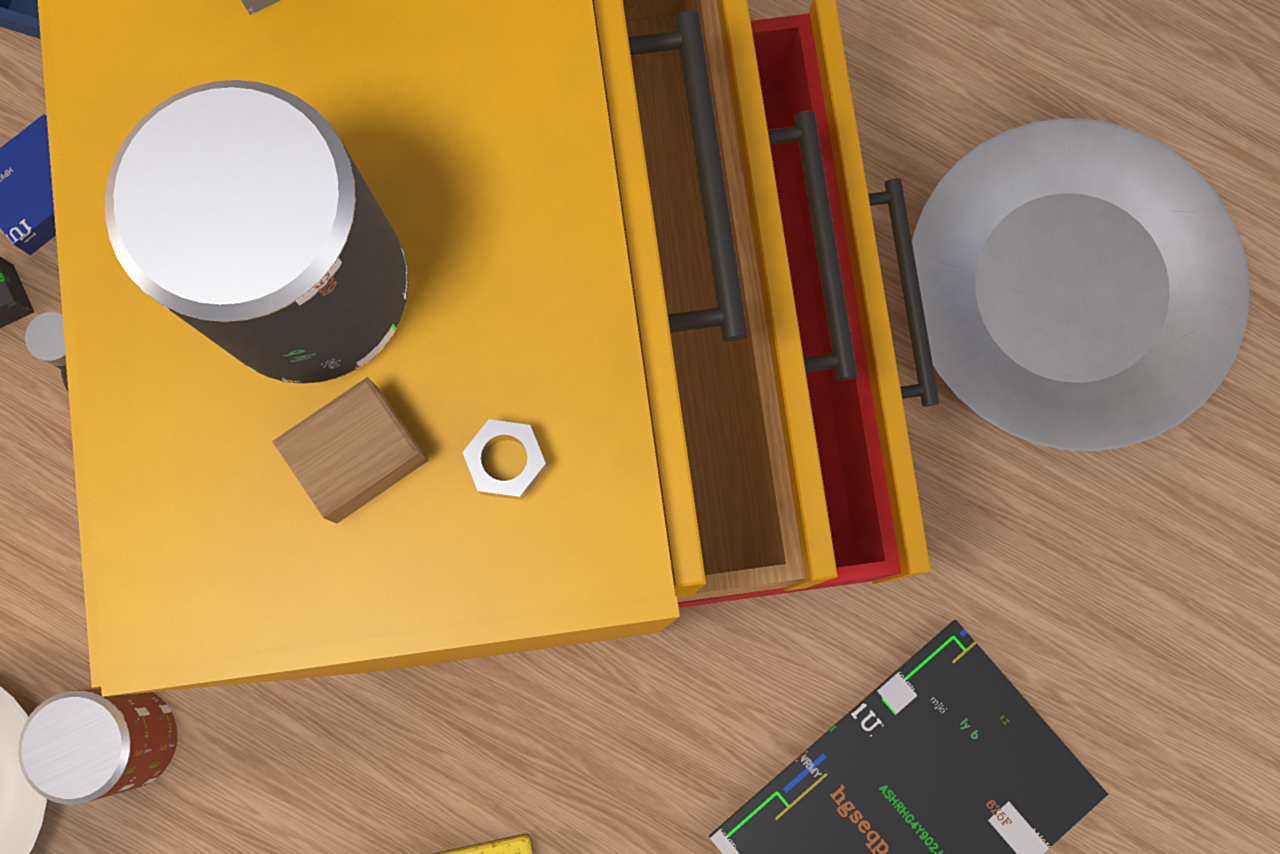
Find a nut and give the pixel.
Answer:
[497,435]

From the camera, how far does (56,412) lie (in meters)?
1.103

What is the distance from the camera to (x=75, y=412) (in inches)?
20.73

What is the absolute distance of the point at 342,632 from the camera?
515mm

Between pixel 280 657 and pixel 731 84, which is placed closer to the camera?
pixel 280 657

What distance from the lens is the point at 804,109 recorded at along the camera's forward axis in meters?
0.902

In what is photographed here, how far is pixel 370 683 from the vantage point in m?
1.072

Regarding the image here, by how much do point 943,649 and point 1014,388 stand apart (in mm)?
204

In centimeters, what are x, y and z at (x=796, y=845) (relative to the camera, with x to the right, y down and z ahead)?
(11.3, 30.2, 104.6)

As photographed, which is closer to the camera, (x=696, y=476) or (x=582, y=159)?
(x=582, y=159)

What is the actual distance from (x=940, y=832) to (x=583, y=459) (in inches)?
25.22

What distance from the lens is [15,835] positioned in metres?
1.039

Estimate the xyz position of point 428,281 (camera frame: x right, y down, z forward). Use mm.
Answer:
(-78, -54, 534)

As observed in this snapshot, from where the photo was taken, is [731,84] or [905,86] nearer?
[731,84]

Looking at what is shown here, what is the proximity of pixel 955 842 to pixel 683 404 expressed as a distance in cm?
44.3

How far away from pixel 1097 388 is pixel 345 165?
0.802 metres

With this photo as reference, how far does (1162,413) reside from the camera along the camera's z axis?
1087 mm

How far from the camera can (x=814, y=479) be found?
0.674m
